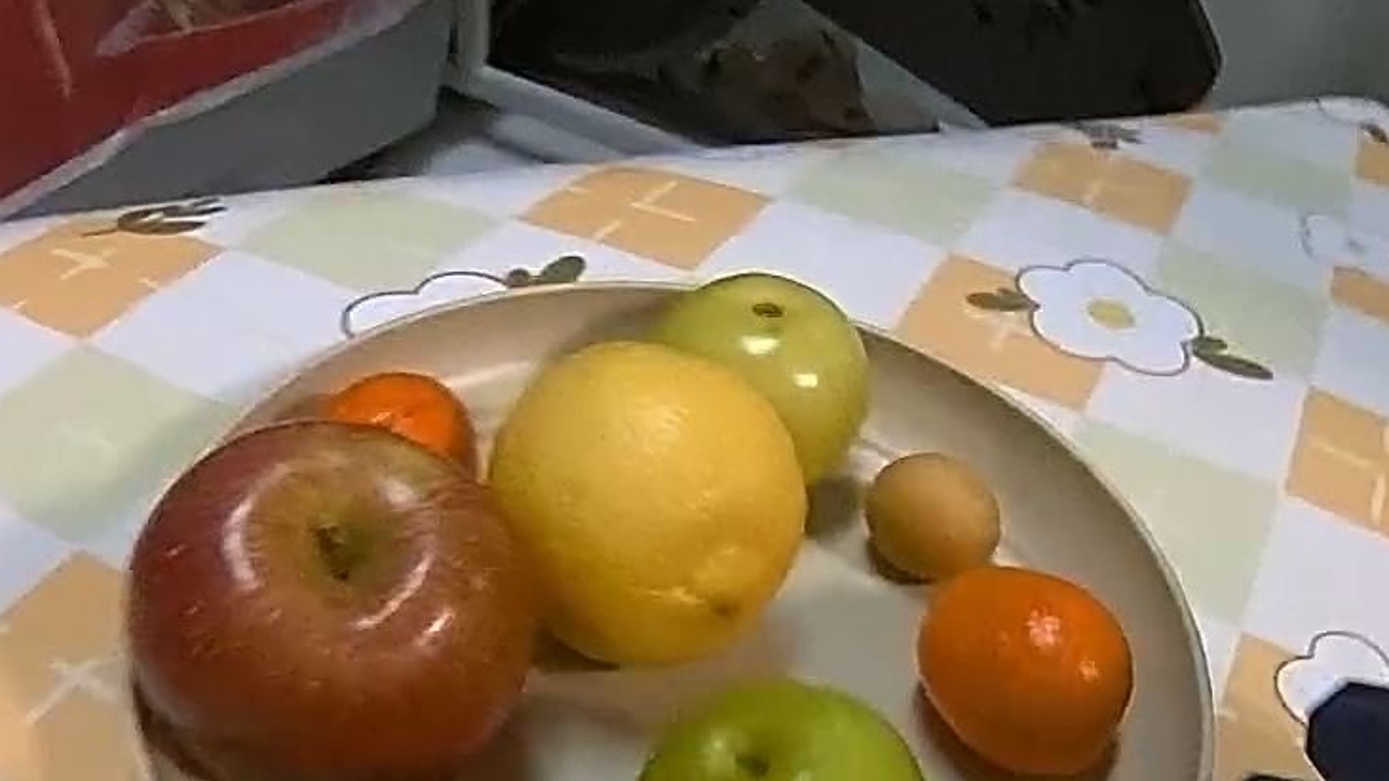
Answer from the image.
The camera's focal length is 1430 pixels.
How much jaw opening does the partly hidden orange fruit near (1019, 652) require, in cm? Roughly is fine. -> Best guess: 4 cm.
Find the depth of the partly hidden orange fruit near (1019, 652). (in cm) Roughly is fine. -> Close to 24 cm.
